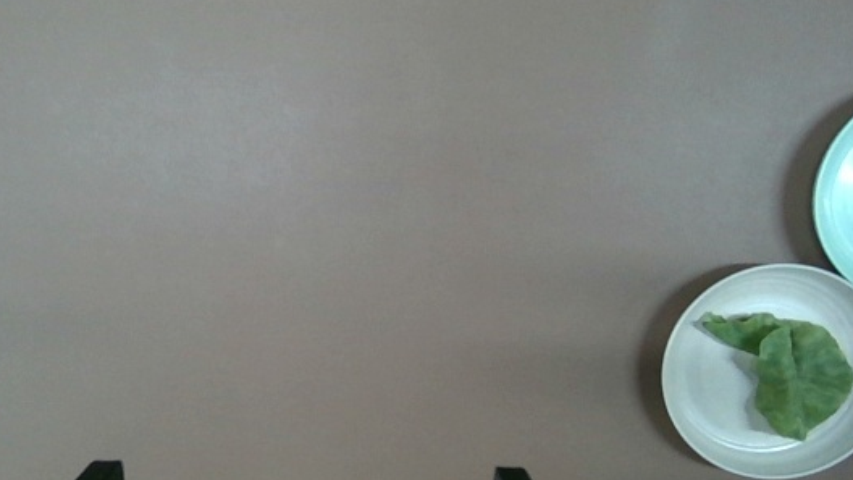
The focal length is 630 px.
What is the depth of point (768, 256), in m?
0.569
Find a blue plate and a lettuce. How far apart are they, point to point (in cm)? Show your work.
Blue plate: at (837, 185), depth ≈ 54.4 cm
Lettuce: at (805, 375), depth ≈ 56.0 cm
Difference across the image ≈ 17.1 cm
Depth difference = 56.0 − 54.4 = 1.6 cm
Straight-line distance = √(difference across the image² + depth difference²) = √(17.1² + 1.6²) = 17.2 cm
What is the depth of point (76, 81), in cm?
61.7
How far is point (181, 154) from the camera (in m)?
0.615
